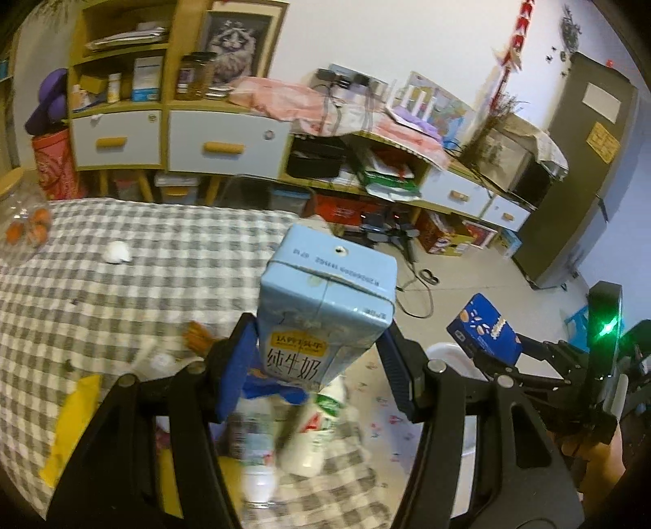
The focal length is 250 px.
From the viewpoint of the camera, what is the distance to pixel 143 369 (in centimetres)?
17.3

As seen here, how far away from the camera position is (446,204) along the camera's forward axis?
3.250ft

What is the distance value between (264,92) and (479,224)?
1.256 m

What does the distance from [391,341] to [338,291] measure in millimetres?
28

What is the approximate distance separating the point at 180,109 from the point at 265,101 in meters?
0.248

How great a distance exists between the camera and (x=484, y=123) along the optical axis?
982 millimetres

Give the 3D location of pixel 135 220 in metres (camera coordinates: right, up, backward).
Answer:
(-0.285, 0.056, -0.320)

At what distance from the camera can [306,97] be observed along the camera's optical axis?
26.83 inches

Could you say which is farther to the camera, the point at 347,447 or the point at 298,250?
the point at 347,447

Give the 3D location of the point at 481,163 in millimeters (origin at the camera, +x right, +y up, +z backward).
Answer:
(914, 503, -1079)

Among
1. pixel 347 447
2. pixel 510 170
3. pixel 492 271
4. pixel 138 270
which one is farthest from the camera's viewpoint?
pixel 492 271

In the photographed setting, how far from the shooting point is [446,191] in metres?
0.938

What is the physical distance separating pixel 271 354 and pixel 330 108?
2.488 ft

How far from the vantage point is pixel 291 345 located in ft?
0.356

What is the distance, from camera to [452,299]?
0.899 metres

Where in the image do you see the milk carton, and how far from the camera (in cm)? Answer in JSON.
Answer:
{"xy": [326, 301], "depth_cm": 8.2}

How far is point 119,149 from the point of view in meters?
0.557

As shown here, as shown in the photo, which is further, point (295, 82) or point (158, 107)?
point (295, 82)
